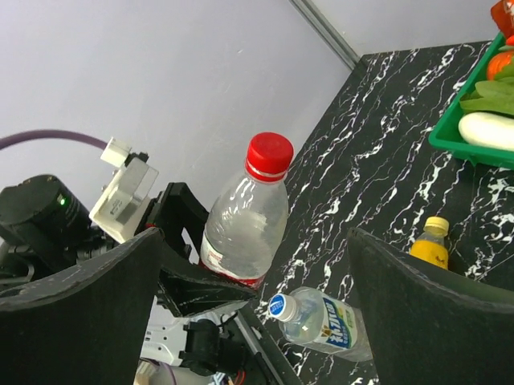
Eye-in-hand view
> Compared with the red cap at (270, 151), which side edge of the frame is the yellow cap at (436, 222) farther from, left or right?
Left.
> If the image were rotated by four quarter turns, would the yellow cap at (436, 222) sit on the right or left?
Right.
> Is the claim 'the red cap at (270, 151) is nearer the camera than the yellow cap at (436, 222)' false?
No.
> Suppose the image is a map with north at the bottom. Is the yellow cap at (436, 222) north of the red cap at (270, 151)?
Yes.
> In a left-right mirrored copy of the photo, which side of the yellow juice bottle at (429, 249) is the red cap at (270, 151) on, left or right?
Right.
> Which side of the photo is the yellow juice bottle at (429, 249) on, left or right?
Right.
